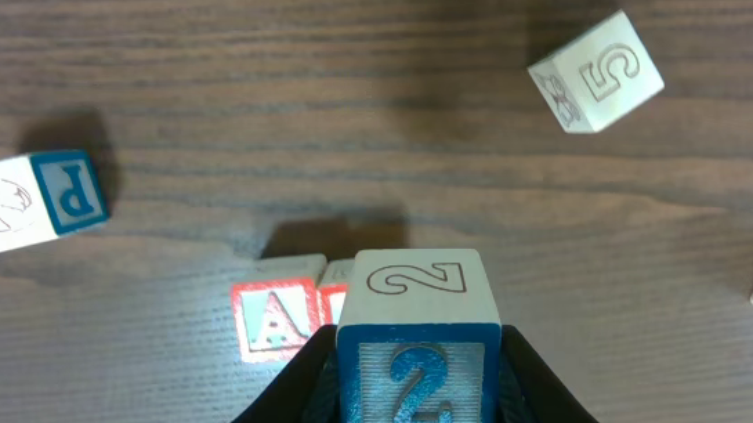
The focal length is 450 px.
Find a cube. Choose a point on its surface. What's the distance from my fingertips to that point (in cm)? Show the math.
Where the fingertips would meet: at (409, 350), depth ≈ 9.5 cm
Cube: at (596, 78), depth ≈ 15.1 cm
Forward = object depth − fingertip depth = 15.1 − 9.5 = 5.6 cm
Right of the fingertips ≈ 6.3 cm
Down from the fingertips ≈ -7.2 cm
Straight-line distance = √(forward² + right² + down²) = √(5.6² + 6.3² + (-7.2)²) = 11.1 cm
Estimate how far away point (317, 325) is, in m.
0.16
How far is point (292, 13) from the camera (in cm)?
17.2
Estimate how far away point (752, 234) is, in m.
0.19
